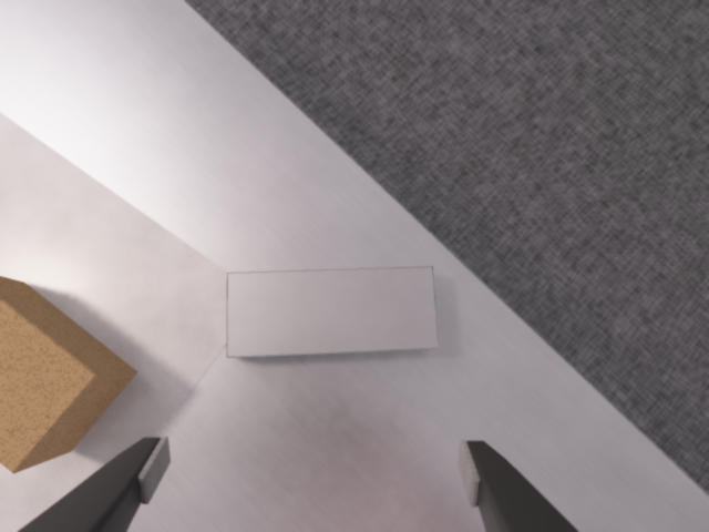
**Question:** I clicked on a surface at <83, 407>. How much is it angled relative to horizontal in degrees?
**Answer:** 90 degrees

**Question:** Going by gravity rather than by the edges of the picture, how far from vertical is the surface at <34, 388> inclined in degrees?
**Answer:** 90 degrees

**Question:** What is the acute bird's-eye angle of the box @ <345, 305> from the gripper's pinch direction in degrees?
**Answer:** 3 degrees

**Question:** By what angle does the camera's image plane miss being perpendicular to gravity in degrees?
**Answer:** 11 degrees

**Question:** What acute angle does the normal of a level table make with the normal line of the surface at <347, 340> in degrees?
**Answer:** 0 degrees

